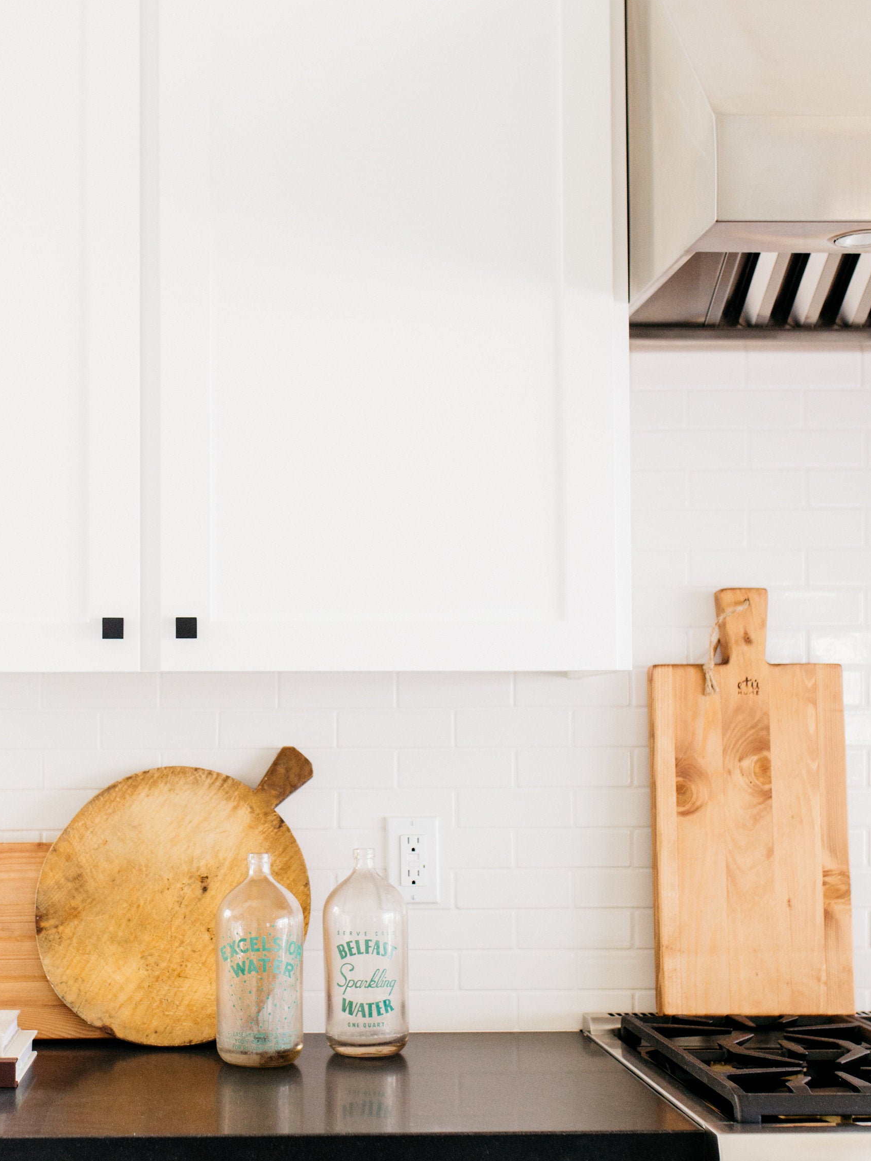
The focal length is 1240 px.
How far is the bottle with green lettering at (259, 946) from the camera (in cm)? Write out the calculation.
Endpoints: (259, 853), (259, 1067)
Real span: about 28.6 cm
Apparent span = 1067 - 853 = 214 px
Depth = focal length * real span / apparent span = 1240 * 28.6 / 214 = 165.7 cm
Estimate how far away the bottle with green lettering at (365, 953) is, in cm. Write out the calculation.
Endpoints: (364, 848), (367, 1058)
Real span: about 28.5 cm
Apparent span = sqrt((367 - 364)^2 + (1058 - 848)^2) = 210 px
Depth = focal length * real span / apparent span = 1240 * 28.5 / 210 = 168.3 cm
